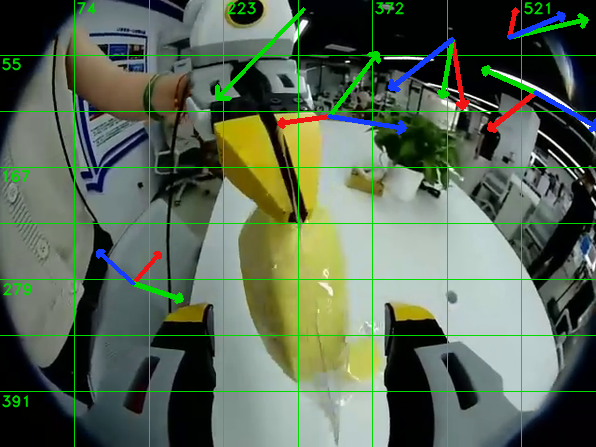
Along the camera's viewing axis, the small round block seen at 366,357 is 9.6 in out.
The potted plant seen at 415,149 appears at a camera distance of 20.2 in.
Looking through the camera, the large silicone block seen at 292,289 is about 2.7 in away.
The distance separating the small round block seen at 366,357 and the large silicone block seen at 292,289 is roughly 11.1 in.
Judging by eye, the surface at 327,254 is 2.9 in from the camera.
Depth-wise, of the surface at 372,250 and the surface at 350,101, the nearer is the surface at 372,250.
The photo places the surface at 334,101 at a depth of 192.1 in.
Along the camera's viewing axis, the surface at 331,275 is 2.8 in out.
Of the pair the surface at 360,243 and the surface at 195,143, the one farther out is the surface at 195,143.
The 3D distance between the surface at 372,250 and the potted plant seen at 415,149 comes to 14.0 in.
